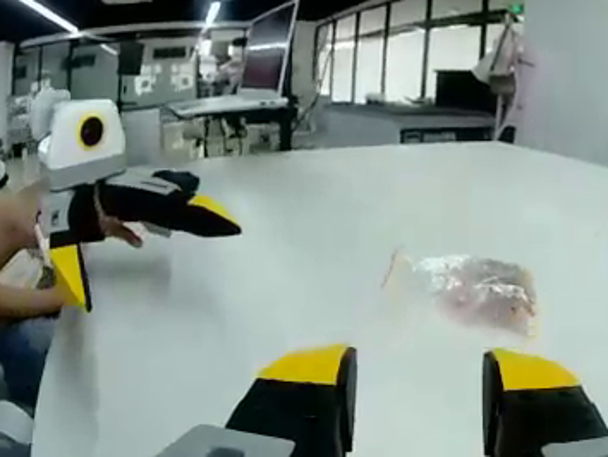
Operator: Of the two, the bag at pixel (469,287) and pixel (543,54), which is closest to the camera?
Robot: The bag at pixel (469,287).
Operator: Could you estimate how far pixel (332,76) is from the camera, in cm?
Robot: Approximately 532.3 centimeters.
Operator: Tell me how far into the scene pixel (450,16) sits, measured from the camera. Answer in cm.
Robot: Approximately 349.6 centimeters.
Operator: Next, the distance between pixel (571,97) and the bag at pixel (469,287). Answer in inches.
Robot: Approximately 106.9 inches.
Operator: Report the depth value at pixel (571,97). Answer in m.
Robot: Approximately 2.040 meters.
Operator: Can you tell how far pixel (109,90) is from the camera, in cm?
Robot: Approximately 473.2 centimeters.
